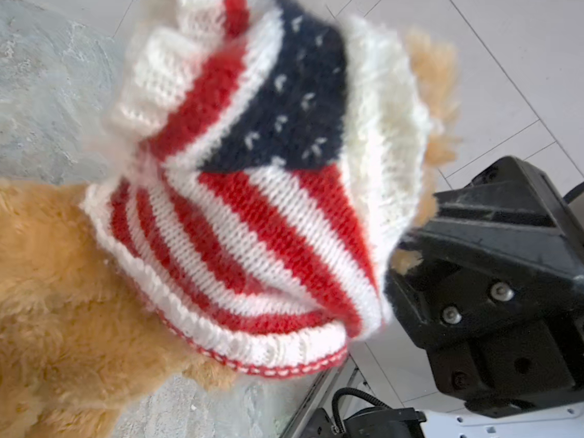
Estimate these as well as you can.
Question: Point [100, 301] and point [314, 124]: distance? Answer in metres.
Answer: About 0.079 m.

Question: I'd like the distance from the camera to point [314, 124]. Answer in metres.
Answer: About 0.080 m.

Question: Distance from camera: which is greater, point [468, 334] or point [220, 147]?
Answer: Point [468, 334].

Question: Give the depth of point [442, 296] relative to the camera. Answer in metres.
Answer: About 0.186 m.

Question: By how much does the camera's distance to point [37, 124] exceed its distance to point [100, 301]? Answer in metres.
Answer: About 0.281 m.

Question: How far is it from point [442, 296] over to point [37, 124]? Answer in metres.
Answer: About 0.451 m.

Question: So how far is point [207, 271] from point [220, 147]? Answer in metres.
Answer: About 0.029 m.

